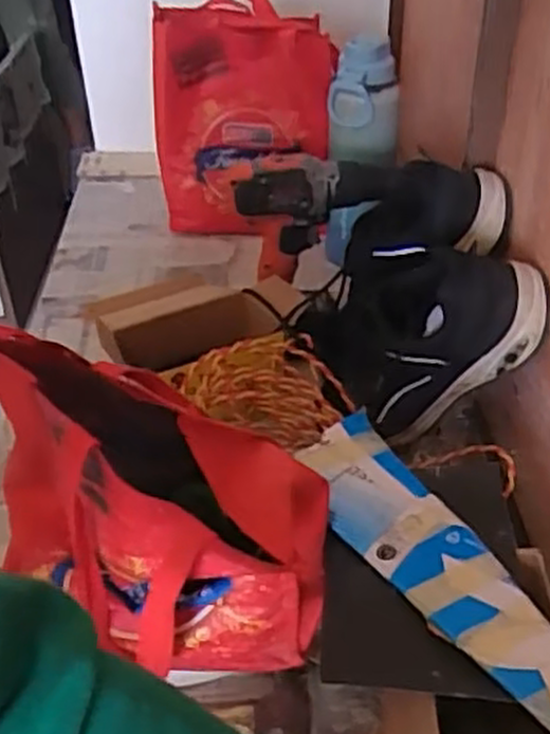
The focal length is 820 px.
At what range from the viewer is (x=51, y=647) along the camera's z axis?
0.869ft

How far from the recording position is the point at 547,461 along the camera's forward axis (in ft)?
2.22

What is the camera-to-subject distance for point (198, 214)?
1.15 meters

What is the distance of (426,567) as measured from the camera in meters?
0.57

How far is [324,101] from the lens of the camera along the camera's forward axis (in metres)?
1.06

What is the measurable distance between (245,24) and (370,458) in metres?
0.65

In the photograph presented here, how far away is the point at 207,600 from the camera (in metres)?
0.55

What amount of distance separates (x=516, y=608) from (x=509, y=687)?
5.8cm

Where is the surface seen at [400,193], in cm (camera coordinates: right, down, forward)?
(12.9, -17.2, 82.8)

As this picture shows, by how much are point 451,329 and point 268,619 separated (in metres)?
0.27

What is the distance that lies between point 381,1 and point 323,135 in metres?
0.70

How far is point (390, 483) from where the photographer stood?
639 millimetres

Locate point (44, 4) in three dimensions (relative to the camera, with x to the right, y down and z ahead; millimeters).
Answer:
(-638, -1029, 2557)

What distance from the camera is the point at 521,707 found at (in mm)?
470

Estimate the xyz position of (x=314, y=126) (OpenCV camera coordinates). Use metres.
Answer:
(0.058, -0.307, 1.090)

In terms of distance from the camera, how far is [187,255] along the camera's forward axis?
3.804 ft

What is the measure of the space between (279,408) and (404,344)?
0.13 meters
